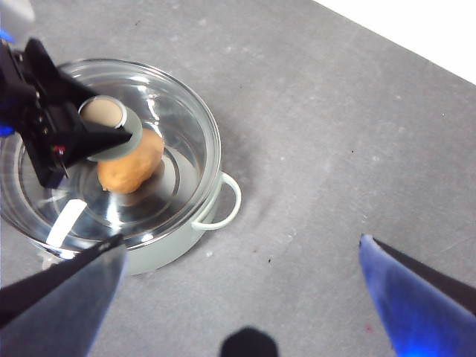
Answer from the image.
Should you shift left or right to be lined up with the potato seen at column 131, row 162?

Left.

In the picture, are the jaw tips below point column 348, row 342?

No.

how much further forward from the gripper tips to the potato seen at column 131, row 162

270mm.

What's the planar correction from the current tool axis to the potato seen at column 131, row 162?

Left 135mm, then down 58mm.

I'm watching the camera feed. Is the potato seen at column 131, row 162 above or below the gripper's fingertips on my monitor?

Above.

